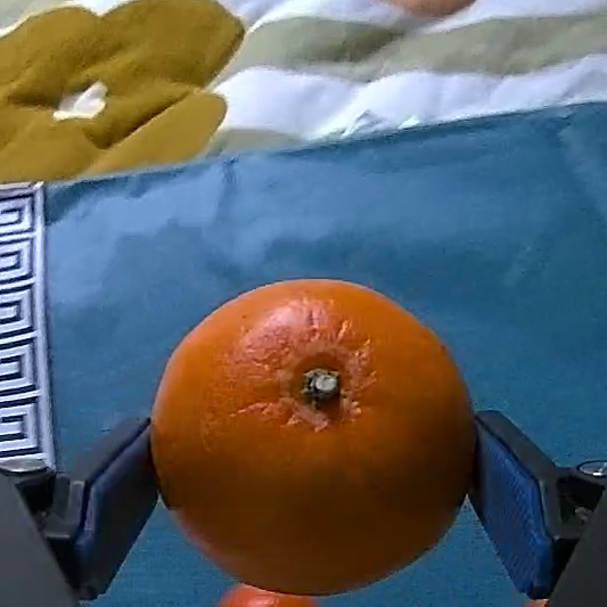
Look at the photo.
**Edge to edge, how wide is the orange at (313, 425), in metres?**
That'd be about 0.050 metres.

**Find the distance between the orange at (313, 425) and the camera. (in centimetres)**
Maybe 12.0 centimetres.

